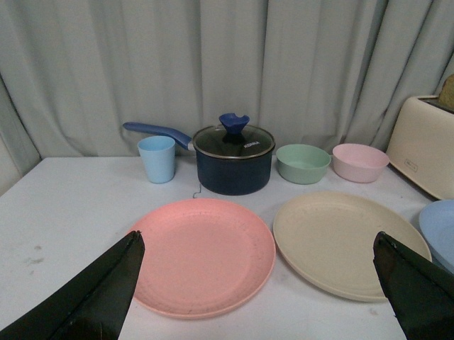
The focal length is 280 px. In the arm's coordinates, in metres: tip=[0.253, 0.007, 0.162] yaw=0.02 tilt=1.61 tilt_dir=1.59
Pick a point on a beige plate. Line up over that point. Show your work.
Beige plate: pixel (347, 241)
Where the gripper would land: below the image
Gap right in the image ~ 0.192 m
Gap up in the image ~ 0.269 m
Image right, in the arm's axes = (cos(yaw), sin(yaw)) = (cos(0.02), sin(0.02)) = (1.000, 0.020)
Image up, in the arm's axes = (-sin(yaw), cos(yaw)) = (-0.020, 1.000)
Move = gap right * image right + gap up * image up = 0.192 * (1.000, 0.020) + 0.269 * (-0.020, 1.000) = (0.187, 0.273) m
Target = tip + move = (0.253, 0.007) + (0.187, 0.273) = (0.440, 0.280) m
Distance to move = sqrt(0.187**2 + 0.273**2) = 0.331 m
Lined up before moving (within 0.02 m)? 0.331 >= 0.02, so no
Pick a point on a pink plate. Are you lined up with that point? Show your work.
Pink plate: pixel (202, 253)
Where the gripper would land: below the image
Gap right in the image ~ -0.039 m
Gap up in the image ~ 0.250 m
Image right, in the arm's axes = (cos(yaw), sin(yaw)) = (cos(0.02), sin(0.02)) = (1.000, 0.020)
Image up, in the arm's axes = (-sin(yaw), cos(yaw)) = (-0.020, 1.000)
Move = gap right * image right + gap up * image up = -0.039 * (1.000, 0.020) + 0.250 * (-0.020, 1.000) = (-0.044, 0.249) m
Target = tip + move = (0.253, 0.007) + (-0.044, 0.249) = (0.209, 0.256) m
Distance to move = sqrt((-0.044)**2 + 0.249**2) = 0.253 m
Lined up (within 0.02 m)? 0.253 >= 0.02, so no
